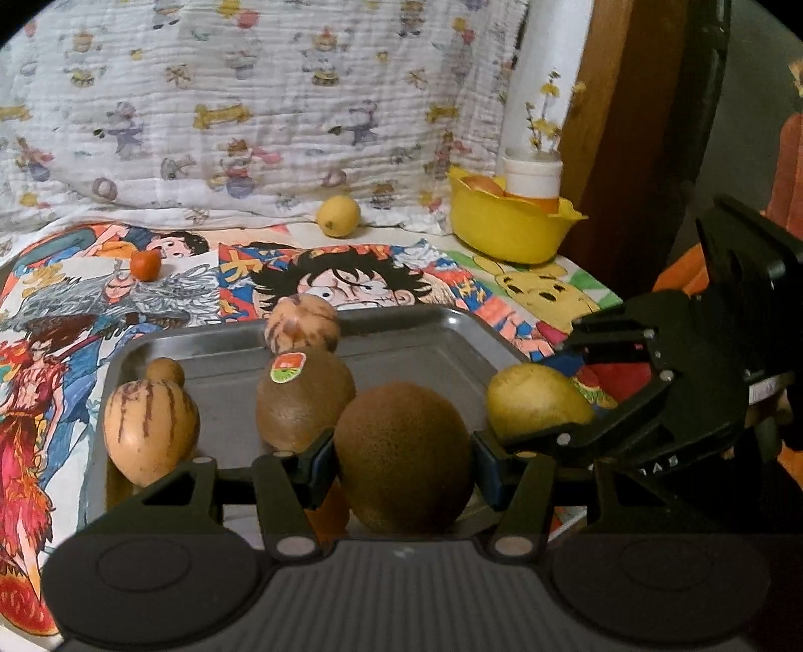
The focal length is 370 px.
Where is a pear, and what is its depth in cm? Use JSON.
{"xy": [532, 401], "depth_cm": 19.5}
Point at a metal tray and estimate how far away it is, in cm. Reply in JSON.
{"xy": [427, 346], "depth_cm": 30.5}
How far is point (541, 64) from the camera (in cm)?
46.0
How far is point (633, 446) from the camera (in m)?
0.139
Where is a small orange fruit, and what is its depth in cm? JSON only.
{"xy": [146, 264], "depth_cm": 29.3}
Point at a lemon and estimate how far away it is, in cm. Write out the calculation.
Pixel: (339, 214)
Edges: (315, 216), (361, 216)
Size in the image = 361 - 315 = 46 px
True size ≈ 5.9 cm
Distance from the camera = focal length * true size / size in the image = 370 * 5.9 / 46 = 47.5 cm
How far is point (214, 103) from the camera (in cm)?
32.3
